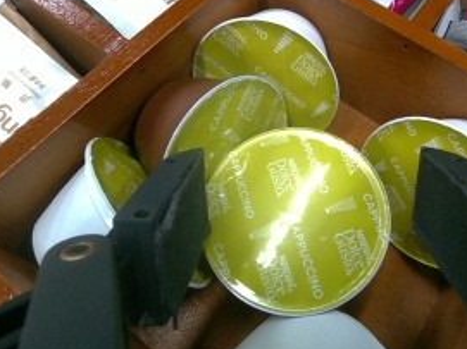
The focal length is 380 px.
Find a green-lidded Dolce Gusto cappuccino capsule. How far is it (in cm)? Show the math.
Pixel: (297, 243)
Edge pixels: (297, 128), (297, 315)
Size in pixels = 315 - 128 = 187 px
True size ≈ 5.0 cm
Depth = focal length * true size / size in pixels = 380 * 5.0 / 187 = 10.2 cm
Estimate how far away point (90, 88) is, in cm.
10.1
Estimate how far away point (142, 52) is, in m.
0.11
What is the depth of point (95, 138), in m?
0.11
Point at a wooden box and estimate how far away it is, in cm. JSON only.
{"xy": [409, 76], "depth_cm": 13.3}
